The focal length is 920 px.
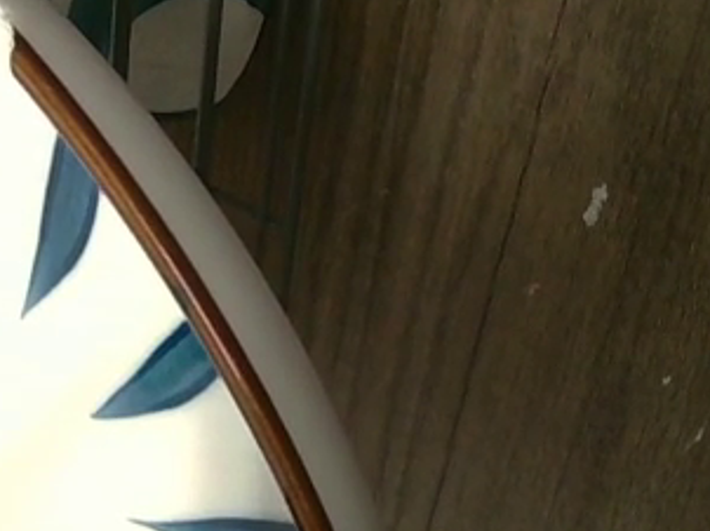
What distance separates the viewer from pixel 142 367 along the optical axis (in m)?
0.113

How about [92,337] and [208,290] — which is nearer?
[208,290]

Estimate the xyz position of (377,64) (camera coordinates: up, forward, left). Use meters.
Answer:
(0.052, 0.238, -0.006)

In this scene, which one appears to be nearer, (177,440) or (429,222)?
(177,440)

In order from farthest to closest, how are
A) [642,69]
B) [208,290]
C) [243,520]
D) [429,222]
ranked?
[429,222] → [642,69] → [243,520] → [208,290]

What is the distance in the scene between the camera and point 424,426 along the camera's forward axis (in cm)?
24.4

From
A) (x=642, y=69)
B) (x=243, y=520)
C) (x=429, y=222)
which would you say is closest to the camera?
(x=243, y=520)

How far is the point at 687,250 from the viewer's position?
0.183 m

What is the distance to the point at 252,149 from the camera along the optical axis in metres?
0.280

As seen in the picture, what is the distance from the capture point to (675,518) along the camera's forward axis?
0.193m

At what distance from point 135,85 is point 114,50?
0.018m

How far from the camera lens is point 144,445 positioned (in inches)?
4.69

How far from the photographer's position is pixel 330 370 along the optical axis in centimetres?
26.9

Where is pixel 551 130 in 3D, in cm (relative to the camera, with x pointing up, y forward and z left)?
(2.9, 20.3, -4.3)

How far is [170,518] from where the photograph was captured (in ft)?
0.397

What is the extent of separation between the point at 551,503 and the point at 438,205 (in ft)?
0.250

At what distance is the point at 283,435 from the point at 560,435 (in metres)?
0.146

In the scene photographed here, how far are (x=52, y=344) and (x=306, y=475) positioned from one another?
6.1 cm

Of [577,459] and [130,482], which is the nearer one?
[130,482]

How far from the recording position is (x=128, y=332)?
0.369 feet

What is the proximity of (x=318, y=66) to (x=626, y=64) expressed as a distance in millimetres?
95

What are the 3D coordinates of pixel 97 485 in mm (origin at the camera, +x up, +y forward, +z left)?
(-32, 132, 37)
